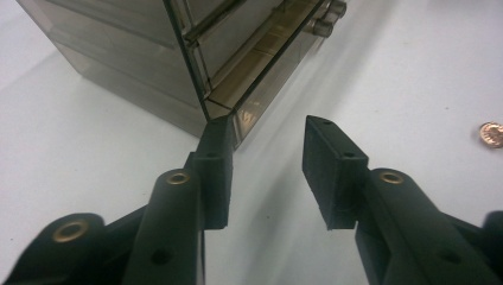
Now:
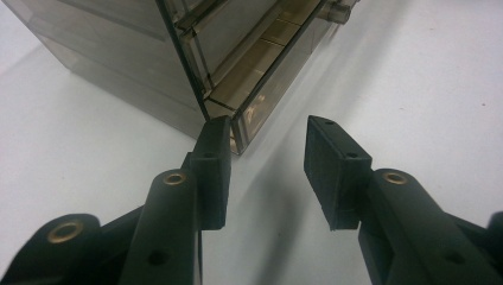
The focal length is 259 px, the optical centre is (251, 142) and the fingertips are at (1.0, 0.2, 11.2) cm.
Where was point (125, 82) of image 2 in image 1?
[133, 85]
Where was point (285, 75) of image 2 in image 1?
[275, 80]
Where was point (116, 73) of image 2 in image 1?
[126, 76]
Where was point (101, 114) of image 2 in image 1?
[109, 114]
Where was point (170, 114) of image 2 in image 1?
[174, 114]
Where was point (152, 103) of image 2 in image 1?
[158, 105]
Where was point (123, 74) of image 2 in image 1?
[133, 77]
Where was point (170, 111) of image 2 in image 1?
[174, 111]
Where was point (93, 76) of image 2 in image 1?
[103, 80]
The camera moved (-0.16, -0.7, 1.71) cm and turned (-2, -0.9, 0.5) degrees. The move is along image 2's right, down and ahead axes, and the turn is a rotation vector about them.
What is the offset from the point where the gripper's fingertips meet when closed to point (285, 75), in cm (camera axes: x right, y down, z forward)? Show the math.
Same point in image 1: (275, 80)
Lens distortion: small
With the camera's turn undone = (275, 80) rotated by (2, 0.9, -0.5) degrees = (279, 70)
Shift in x = 279 − 285 = -6 px, too small to triangulate
Depth by eye ≈ 13.9 cm
Right of the camera = (x − centre x) × depth ÷ focal length = (285 − 251) × 13.9 ÷ 259 = 1.8 cm
Down from the camera = (y − centre y) × depth ÷ focal length = (75 − 142) × 13.9 ÷ 259 = -3.6 cm
Offset = (right, down, depth) − fingertips = (1.8, -3.6, 13.9) − (1.0, 0.2, 11.2) = (0.8, -3.8, 2.7) cm
Between the fingers? no
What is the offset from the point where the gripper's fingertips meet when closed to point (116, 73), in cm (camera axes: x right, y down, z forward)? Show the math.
Same point in image 1: (126, 76)
Lens distortion: small
With the camera's turn undone = (126, 76) rotated by (2, 0.9, -0.5) degrees = (129, 68)
Shift in x = 129 − 116 = 13 px
Pixels from centre = 129 − 251 = -122 px
Depth = (focal length × move right − pixels from centre × move ahead) ÷ shift = (259 × (-0.16) − (-122) × 1.71) ÷ 13 = (-41.44 − (-208.62)) ÷ 13 = 167.18 ÷ 13 = 12.9 cm
Right of the camera = (x − centre x) × depth ÷ focal length = (116 − 251) × 12.9 ÷ 259 = -6.7 cm
Down from the camera = (y − centre y) × depth ÷ focal length = (73 − 142) × 12.9 ÷ 259 = -3.4 cm
Offset = (right, down, depth) − fingertips = (-6.7, -3.4, 12.9) − (1.0, 0.2, 11.2) = (-7.7, -3.6, 1.7) cm
Between the fingers? no
